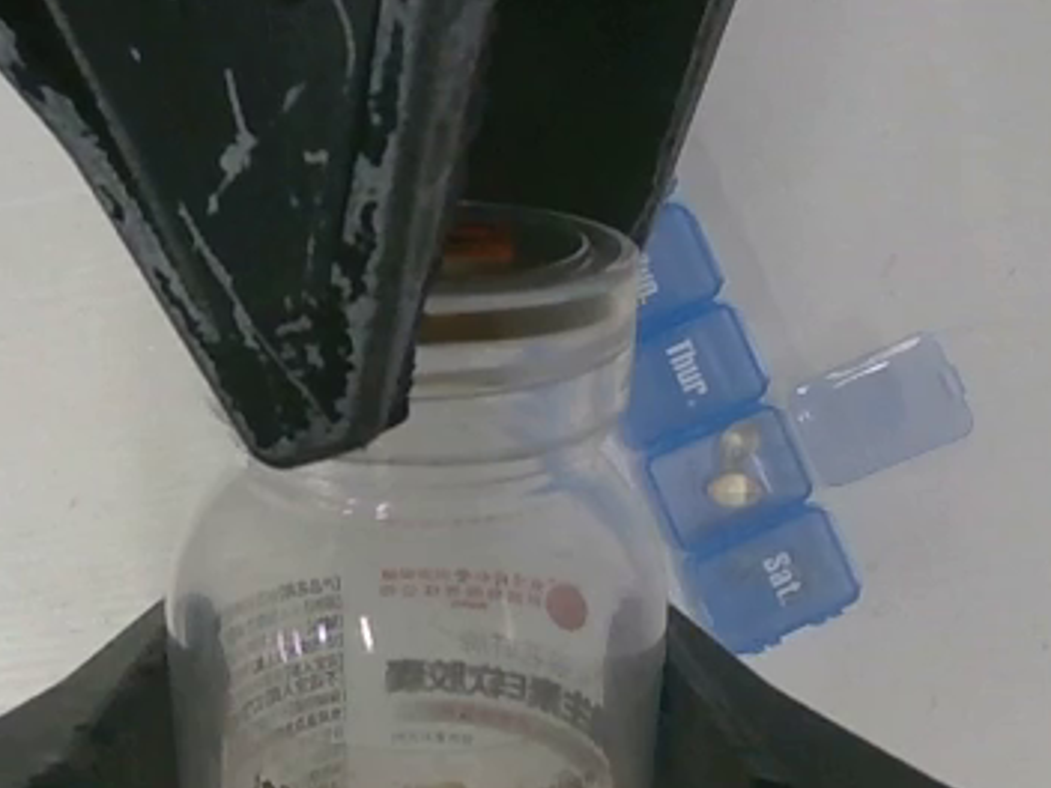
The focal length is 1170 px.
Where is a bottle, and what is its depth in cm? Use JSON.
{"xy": [416, 622], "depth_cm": 10.1}
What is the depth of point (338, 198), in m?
0.07
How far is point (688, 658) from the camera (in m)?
0.12
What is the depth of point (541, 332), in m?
0.09
